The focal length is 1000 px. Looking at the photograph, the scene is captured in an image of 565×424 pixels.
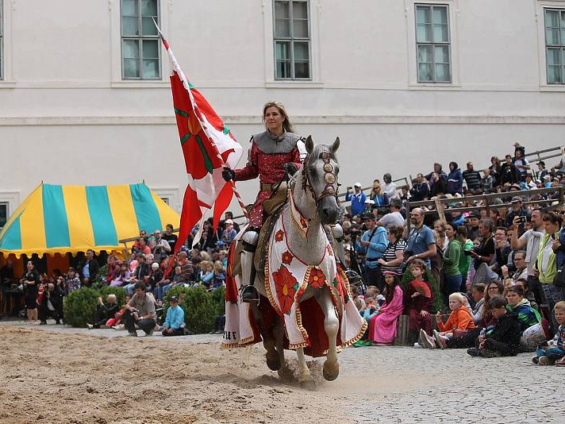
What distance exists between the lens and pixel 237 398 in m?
8.67

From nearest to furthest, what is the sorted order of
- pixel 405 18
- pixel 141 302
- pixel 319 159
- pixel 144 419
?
pixel 144 419 < pixel 319 159 < pixel 141 302 < pixel 405 18

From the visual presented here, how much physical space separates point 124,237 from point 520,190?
12.4 metres

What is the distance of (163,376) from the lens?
11.0 meters

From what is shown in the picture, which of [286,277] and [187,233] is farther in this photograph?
[187,233]

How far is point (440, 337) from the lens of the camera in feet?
47.2

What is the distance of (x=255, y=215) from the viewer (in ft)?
35.5

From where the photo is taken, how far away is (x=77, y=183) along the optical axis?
98.7 ft

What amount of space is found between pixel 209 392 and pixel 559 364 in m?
4.27

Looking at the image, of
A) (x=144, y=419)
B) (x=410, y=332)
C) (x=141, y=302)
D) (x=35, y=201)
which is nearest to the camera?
(x=144, y=419)

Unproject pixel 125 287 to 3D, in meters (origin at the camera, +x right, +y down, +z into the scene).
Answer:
(-3.71, 1.78, 23.66)

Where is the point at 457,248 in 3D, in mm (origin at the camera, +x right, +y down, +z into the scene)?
(2841, 599, 16290)

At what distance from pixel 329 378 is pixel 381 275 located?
8.04m

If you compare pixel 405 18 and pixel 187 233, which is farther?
pixel 405 18

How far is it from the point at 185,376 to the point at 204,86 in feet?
69.1

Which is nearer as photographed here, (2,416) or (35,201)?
(2,416)

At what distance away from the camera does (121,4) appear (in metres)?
31.2

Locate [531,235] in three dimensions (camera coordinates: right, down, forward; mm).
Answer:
(3640, 343, 14691)

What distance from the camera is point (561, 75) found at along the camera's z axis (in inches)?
1349

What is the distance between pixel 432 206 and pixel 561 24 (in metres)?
17.1

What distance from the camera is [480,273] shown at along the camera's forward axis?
15.2m

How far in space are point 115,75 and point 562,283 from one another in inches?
811

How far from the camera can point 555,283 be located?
12.9 meters
